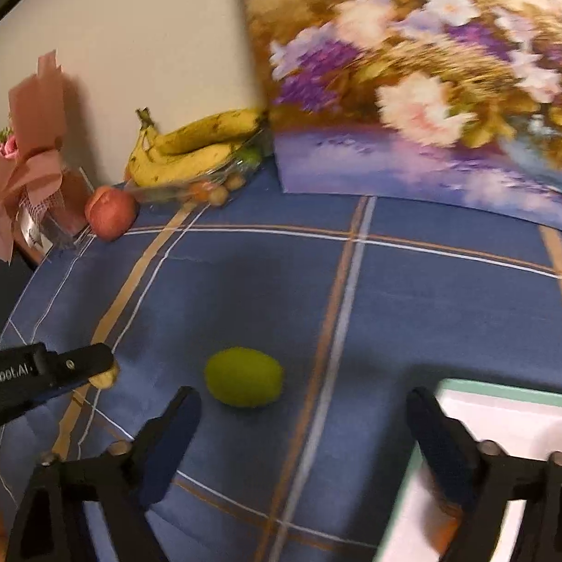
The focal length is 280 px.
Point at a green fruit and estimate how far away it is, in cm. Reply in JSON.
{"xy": [242, 377], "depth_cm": 16.3}
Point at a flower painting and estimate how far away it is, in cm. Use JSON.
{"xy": [403, 107], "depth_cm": 19.1}
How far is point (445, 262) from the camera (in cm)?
20.7
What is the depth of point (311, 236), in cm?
25.0
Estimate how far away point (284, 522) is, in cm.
13.7
